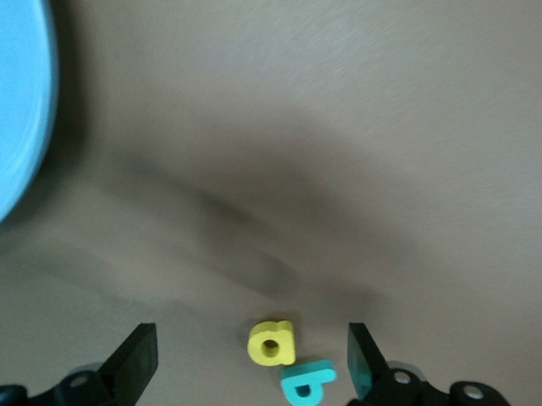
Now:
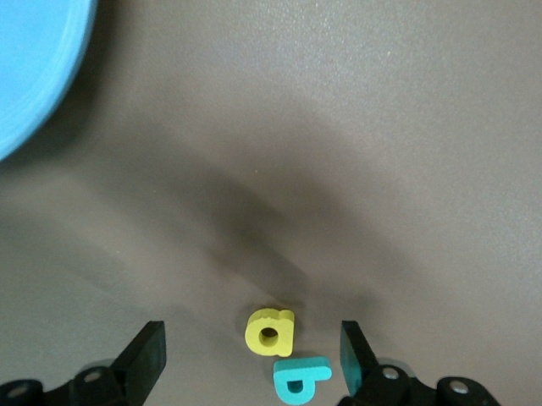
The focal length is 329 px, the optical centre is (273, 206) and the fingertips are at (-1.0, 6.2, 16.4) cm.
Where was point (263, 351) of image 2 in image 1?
[267, 362]
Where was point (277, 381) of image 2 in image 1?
[285, 388]
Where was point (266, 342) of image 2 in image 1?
[269, 353]
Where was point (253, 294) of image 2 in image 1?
[252, 309]
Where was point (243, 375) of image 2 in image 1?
[251, 384]
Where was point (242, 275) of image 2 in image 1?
[239, 291]
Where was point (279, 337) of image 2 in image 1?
[280, 348]
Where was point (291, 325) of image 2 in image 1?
[290, 335]
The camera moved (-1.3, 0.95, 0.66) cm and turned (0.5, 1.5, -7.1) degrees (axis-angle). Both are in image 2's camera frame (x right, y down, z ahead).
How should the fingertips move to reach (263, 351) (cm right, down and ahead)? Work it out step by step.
Same point in image 1: (267, 362)
Lens distortion: small
Corrected for the turn = (267, 362) rotated by (-0.5, -1.5, 7.1) degrees = (239, 363)
Disparity in x = 239 - 263 = -24 px
Pixels from centre = 239 - 273 = -34 px
Depth = (focal length · move right - pixels from centre · move ahead) / disparity = (329 · (-1.3) - (-34) · 0.66) / (-24) = (-427.7 - (-22.44)) / (-24) = -405.26 / (-24) = 16.9 cm
Right of the camera = (x - centre x) · depth / focal length = (263 - 273) · 16.9 / 329 = -0.5 cm
Down from the camera = (y - centre y) · depth / focal length = (351 - 206) · 16.9 / 329 = 7.4 cm
Offset = (right, down, depth) - fingertips = (-0.5, 7.4, 16.9) - (-1.0, 6.2, 16.4) = (0.5, 1.2, 0.5) cm
Would closing now pinch that exact spot? maybe
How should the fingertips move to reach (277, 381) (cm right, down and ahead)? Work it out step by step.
Same point in image 1: (285, 388)
Lens distortion: small
Corrected for the turn = (285, 388) rotated by (-0.5, -1.5, 7.1) degrees = (254, 391)
Disparity in x = 254 - 277 = -23 px
Pixels from centre = 254 - 273 = -19 px
Depth = (focal length · move right - pixels from centre · move ahead) / disparity = (329 · (-1.3) - (-19) · 0.66) / (-23) = (-427.7 - (-12.54)) / (-23) = -415.16 / (-23) = 18.1 cm
Right of the camera = (x - centre x) · depth / focal length = (277 - 273) · 18.1 / 329 = 0.2 cm
Down from the camera = (y - centre y) · depth / focal length = (381 - 206) · 18.1 / 329 = 9.6 cm
Offset = (right, down, depth) - fingertips = (0.2, 9.6, 18.1) - (-1.0, 6.2, 16.4) = (1.2, 3.4, 1.7) cm
Would closing now pinch that exact spot? no
